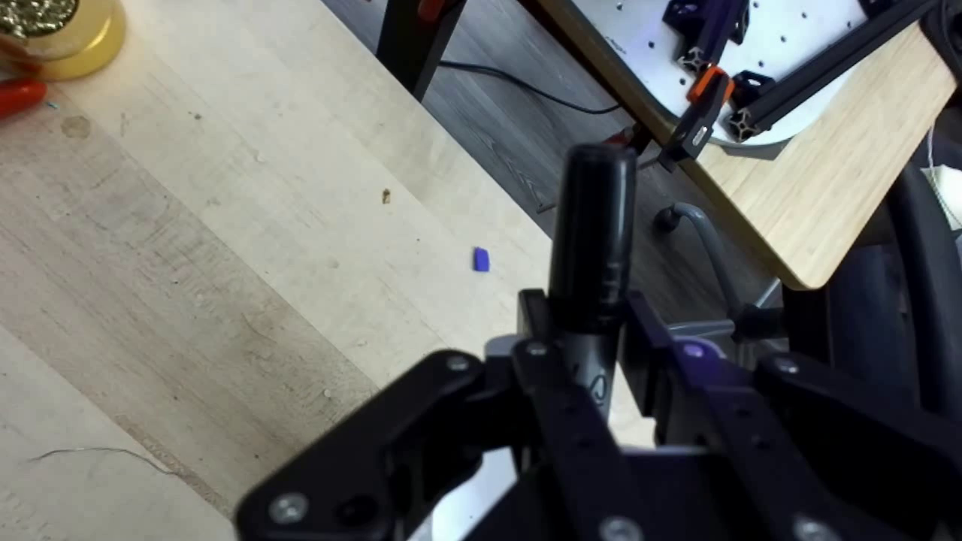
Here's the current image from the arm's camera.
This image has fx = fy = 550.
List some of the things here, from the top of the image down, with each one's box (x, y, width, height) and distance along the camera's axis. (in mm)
- white perforated board: [573, 0, 293, 146], 494 mm
- black orange clamp: [658, 66, 76, 105], 435 mm
- red plastic handle: [0, 78, 47, 41], 254 mm
- small blue block: [473, 247, 17, 25], 325 mm

